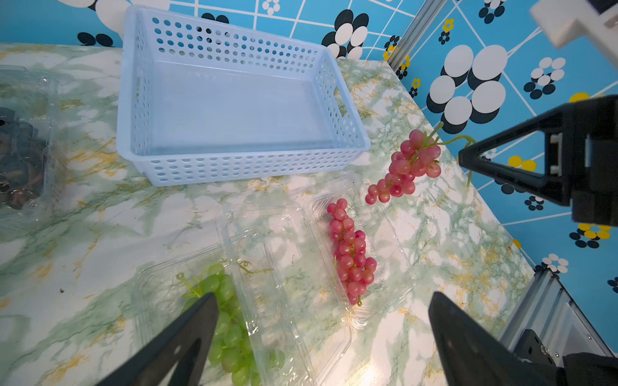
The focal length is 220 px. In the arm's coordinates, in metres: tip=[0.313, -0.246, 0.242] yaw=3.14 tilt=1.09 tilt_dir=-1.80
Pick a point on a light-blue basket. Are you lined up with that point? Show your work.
Light-blue basket: at (237, 105)
Where the gripper would land if lowered vertically: (248, 321)
Gap right in the image ≈ -0.078 m
Gap up in the image ≈ 0.327 m
Image right, in the arm's axes = (cos(yaw), sin(yaw)) = (cos(3.14), sin(3.14)) = (-1.000, 0.002)
Image up, in the arm's axes = (-sin(yaw), cos(yaw)) = (-0.002, -1.000)
Move = gap right × image right + gap up × image up = -0.078 × (-1.000, 0.002) + 0.327 × (-0.002, -1.000) = (0.077, -0.327) m
New position = tip + move = (0.313, -0.246) + (0.077, -0.327) = (0.390, -0.573) m
Length of the move = √(0.077² + (-0.327)²) = 0.336 m
Lined up (within 0.02 m)? 0.336 ≥ 0.02, so no
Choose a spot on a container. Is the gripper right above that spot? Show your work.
Container: at (393, 283)
Where the gripper would land if lowered vertically: (248, 321)
Gap right in the image ≈ 0.234 m
Gap up in the image ≈ 0.054 m
Image right, in the arm's axes = (cos(yaw), sin(yaw)) = (cos(3.14), sin(3.14)) = (-1.000, 0.002)
Image up, in the arm's axes = (-sin(yaw), cos(yaw)) = (-0.002, -1.000)
Move = gap right × image right + gap up × image up = 0.234 × (-1.000, 0.002) + 0.054 × (-0.002, -1.000) = (-0.234, -0.054) m
New position = tip + move = (0.313, -0.246) + (-0.234, -0.054) = (0.079, -0.300) m
Length of the move = √((-0.234)² + (-0.054)²) = 0.240 m
Lined up (within 0.02 m)? 0.240 ≥ 0.02, so no
